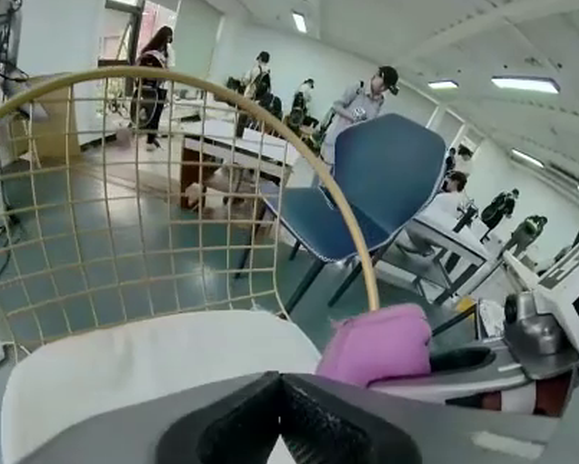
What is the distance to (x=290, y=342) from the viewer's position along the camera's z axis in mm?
274

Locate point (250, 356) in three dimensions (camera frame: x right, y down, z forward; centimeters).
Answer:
(-5.0, 16.2, 24.9)

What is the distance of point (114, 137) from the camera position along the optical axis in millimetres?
2268

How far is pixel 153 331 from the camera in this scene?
237mm

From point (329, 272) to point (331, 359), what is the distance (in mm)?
1028

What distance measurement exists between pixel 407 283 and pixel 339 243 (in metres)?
1.04

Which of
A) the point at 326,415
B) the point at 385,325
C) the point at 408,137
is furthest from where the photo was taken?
the point at 408,137

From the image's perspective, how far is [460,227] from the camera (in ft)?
3.51

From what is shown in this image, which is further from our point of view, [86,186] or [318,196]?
[86,186]

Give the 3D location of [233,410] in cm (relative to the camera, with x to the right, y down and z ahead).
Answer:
(-2.1, 6.7, 6.3)

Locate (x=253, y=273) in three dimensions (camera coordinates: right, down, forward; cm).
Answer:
(-16.3, 18.7, 95.6)

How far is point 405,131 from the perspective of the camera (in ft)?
2.39

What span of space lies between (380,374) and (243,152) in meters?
1.04

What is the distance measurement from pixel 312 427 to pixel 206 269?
2.961 ft

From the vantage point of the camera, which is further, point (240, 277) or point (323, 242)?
point (240, 277)

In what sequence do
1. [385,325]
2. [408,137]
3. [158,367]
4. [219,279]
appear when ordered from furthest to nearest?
[219,279] > [408,137] > [158,367] > [385,325]

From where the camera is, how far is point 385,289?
1.22 m

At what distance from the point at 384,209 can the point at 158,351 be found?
0.79m

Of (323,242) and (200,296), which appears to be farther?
(200,296)

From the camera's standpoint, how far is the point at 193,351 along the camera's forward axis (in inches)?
9.28

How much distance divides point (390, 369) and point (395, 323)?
0.04 meters

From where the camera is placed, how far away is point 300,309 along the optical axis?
2.869 ft

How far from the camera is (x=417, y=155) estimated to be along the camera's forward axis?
2.261 ft
